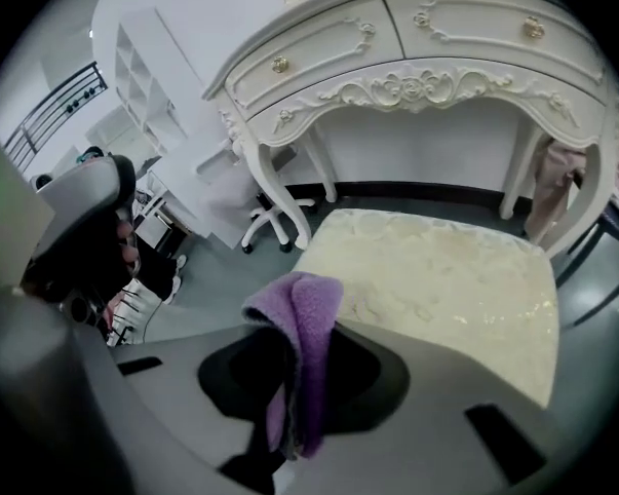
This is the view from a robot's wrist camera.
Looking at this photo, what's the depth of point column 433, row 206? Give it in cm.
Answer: Around 64.7 cm
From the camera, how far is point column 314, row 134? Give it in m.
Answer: Around 0.644 m
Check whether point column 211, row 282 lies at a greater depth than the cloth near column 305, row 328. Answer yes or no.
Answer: Yes
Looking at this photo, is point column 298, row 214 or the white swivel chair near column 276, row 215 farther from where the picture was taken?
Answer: The white swivel chair near column 276, row 215
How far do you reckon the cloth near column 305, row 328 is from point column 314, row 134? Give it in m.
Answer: Around 0.819 m
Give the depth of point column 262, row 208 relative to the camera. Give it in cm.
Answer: Around 100.4 cm
